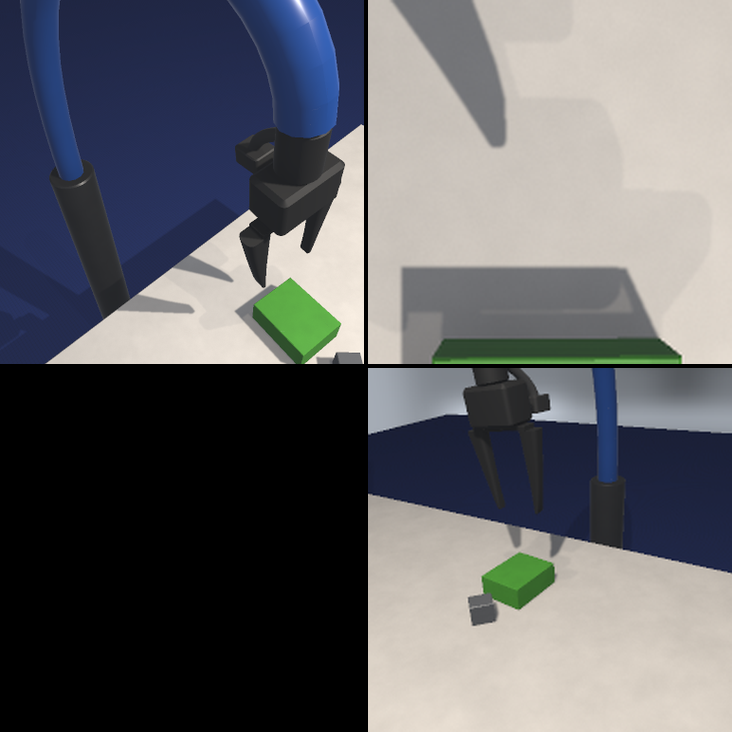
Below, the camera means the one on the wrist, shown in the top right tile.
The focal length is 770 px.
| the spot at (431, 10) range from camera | 26 centimeters |
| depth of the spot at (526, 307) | 25 centimeters |
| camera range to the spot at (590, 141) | 26 centimeters |
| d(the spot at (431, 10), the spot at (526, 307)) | 10 centimeters |
